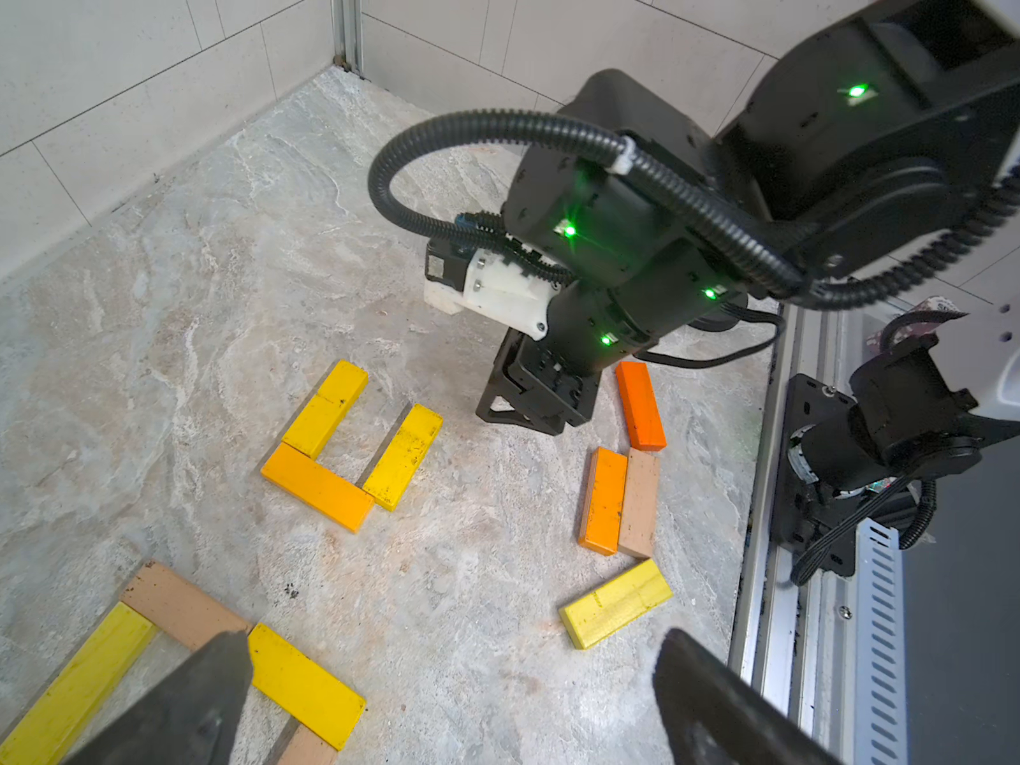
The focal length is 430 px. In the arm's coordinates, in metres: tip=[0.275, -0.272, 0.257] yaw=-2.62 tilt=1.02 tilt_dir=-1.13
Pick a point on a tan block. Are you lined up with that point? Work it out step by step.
Tan block: at (183, 607)
Spot straight below the gripper: (408, 668)
Offset right in the picture ≈ -0.156 m
Offset up in the picture ≈ 0.034 m
Picture right, in the arm's axes = (cos(yaw), sin(yaw)) = (cos(-2.62), sin(-2.62)) = (-0.867, -0.498)
Picture up, in the arm's axes = (-sin(yaw), cos(yaw)) = (0.498, -0.867)
Move = offset right * picture right + offset up * picture up = -0.156 * (-0.867, -0.498) + 0.034 * (0.498, -0.867) = (0.152, 0.048) m
Target = tip + move = (0.275, -0.272) + (0.152, 0.048) = (0.427, -0.224) m
Length of the move = sqrt(0.152^2 + 0.048^2) = 0.159 m
Lined up (within 0.02 m)? 0.159 >= 0.02, so no
